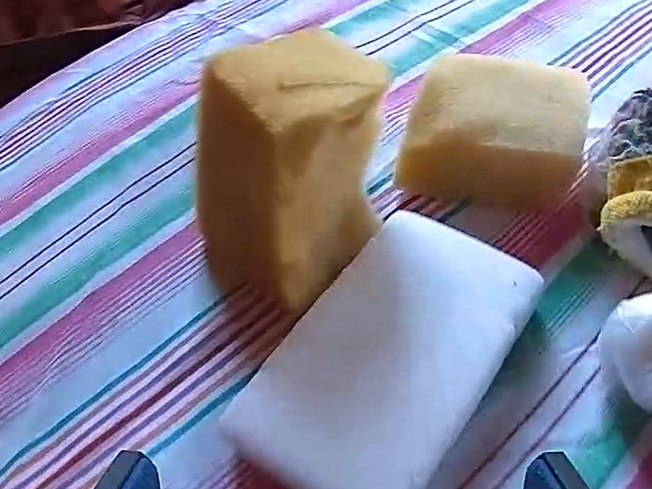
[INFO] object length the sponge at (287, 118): 8.8cm
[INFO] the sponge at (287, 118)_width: 5.3cm
